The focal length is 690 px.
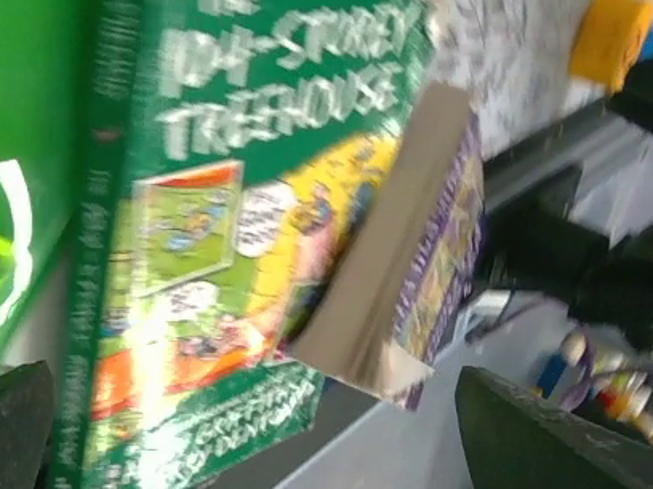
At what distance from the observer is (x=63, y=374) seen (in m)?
0.219

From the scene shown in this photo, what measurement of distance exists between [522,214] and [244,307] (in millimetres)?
339

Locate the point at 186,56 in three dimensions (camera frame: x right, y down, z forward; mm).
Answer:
(-38, -50, 186)

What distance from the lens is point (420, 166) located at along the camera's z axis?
0.288m

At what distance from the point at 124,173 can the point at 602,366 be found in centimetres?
83.7

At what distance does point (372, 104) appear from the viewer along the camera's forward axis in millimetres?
263

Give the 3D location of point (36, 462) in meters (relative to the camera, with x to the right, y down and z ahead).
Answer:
(-0.057, 0.043, 0.128)

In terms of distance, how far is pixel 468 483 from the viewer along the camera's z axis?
818mm

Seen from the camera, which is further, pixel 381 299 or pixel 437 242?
pixel 437 242

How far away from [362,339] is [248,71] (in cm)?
11.7

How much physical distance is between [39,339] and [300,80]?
0.393 feet

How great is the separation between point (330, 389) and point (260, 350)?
171mm

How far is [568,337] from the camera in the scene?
87.2cm

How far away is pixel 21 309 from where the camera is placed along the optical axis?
0.207 meters

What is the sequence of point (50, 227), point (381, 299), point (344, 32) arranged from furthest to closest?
1. point (381, 299)
2. point (344, 32)
3. point (50, 227)

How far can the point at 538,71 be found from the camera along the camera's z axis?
483 mm

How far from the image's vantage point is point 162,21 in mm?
175

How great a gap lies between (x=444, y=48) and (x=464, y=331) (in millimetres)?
270

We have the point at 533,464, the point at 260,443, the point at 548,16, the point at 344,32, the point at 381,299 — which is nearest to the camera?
the point at 533,464

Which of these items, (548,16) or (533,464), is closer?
(533,464)

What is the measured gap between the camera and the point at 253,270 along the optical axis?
246 millimetres

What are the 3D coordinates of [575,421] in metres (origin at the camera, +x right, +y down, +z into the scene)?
(0.038, 0.027, 0.108)

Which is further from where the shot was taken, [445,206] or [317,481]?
[317,481]
